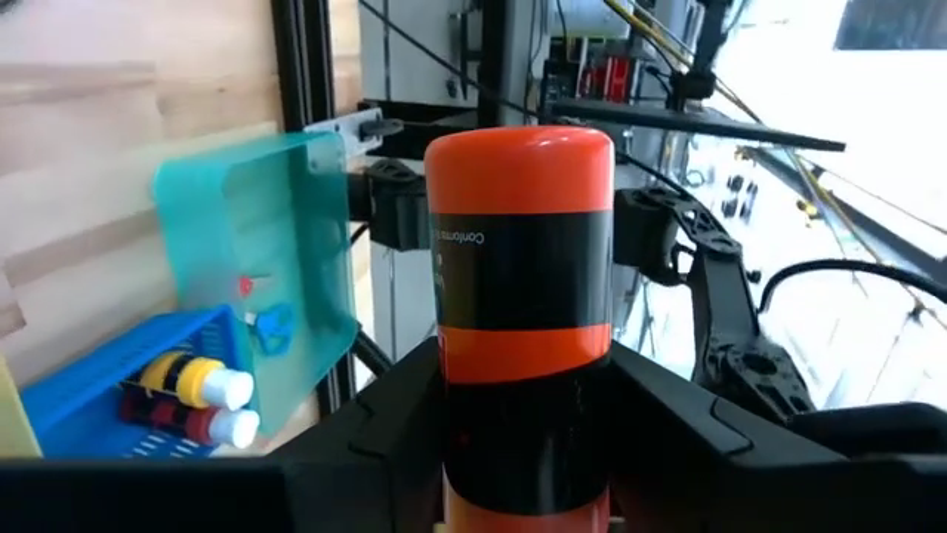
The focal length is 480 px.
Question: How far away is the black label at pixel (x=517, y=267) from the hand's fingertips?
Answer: 38 millimeters

